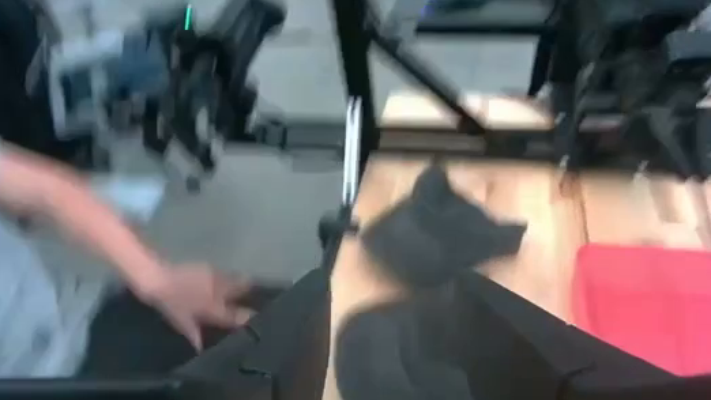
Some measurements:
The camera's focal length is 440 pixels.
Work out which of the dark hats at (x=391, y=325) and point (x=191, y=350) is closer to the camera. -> dark hats at (x=391, y=325)
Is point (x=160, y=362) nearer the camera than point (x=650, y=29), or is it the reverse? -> point (x=650, y=29)
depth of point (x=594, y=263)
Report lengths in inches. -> 20.4
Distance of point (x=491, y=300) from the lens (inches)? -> 3.4
